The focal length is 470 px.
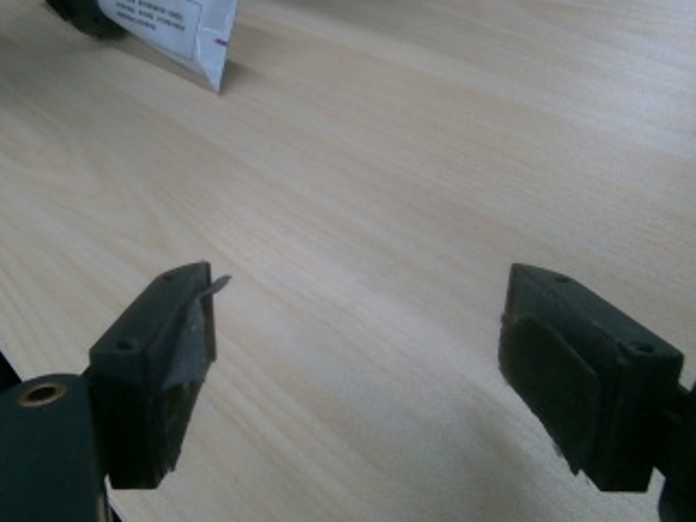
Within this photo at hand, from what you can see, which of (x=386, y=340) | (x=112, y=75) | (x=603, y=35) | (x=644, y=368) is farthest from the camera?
(x=112, y=75)

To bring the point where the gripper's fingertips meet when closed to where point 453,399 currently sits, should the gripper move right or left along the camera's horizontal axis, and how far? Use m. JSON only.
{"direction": "right", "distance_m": 0.028}

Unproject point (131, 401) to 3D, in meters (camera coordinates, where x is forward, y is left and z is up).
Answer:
(0.065, 0.031, -0.020)

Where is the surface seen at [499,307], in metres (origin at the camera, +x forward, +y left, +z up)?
(0.143, -0.044, -0.014)

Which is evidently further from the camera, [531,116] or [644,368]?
[531,116]

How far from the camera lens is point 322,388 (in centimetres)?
13.5

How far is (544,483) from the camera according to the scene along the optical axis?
116 mm

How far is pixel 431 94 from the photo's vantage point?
0.652 ft

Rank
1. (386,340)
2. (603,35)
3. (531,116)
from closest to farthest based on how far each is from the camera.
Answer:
(386,340)
(531,116)
(603,35)

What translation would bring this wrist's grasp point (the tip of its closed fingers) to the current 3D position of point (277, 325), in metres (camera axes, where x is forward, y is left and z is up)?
(0.036, 0.023, -0.014)

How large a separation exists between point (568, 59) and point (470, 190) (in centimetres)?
8.2

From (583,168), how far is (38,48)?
29.8 centimetres

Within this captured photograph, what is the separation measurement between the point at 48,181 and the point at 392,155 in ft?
0.49

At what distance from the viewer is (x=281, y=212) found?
17.4cm

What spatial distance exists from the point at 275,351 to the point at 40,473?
0.09 meters

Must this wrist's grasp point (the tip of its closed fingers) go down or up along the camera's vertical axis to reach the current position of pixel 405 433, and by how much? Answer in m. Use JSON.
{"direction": "down", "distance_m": 0.039}

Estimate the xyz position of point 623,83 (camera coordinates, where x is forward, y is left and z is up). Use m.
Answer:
(0.188, -0.105, 0.068)

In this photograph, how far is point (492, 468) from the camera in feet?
0.39

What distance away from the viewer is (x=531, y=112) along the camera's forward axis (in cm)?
18.6

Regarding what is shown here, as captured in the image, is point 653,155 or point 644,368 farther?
point 653,155

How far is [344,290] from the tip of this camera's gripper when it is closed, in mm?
40

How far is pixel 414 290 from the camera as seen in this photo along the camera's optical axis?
150mm

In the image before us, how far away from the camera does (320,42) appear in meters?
0.23

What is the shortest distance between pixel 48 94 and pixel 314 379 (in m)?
0.22

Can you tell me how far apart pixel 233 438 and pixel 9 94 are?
0.24 metres

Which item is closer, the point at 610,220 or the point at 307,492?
the point at 307,492

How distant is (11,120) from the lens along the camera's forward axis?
0.753 ft
